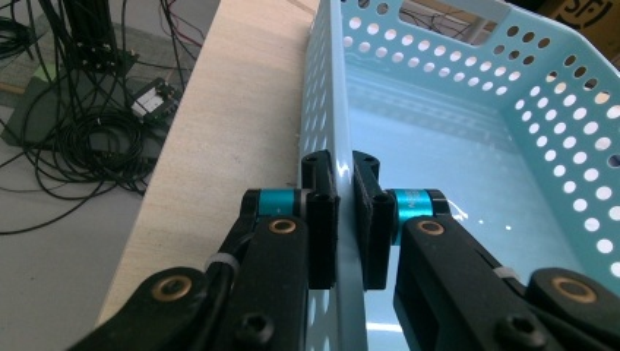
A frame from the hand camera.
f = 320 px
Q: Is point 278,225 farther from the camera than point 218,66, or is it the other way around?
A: Point 218,66
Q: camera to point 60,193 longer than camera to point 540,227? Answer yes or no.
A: Yes
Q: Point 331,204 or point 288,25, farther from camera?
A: Point 288,25
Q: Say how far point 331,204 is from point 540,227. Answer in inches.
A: 8.8 inches
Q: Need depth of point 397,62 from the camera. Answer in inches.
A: 11.2 inches
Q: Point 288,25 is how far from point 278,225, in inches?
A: 12.1 inches
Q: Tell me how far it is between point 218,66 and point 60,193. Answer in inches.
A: 31.9 inches
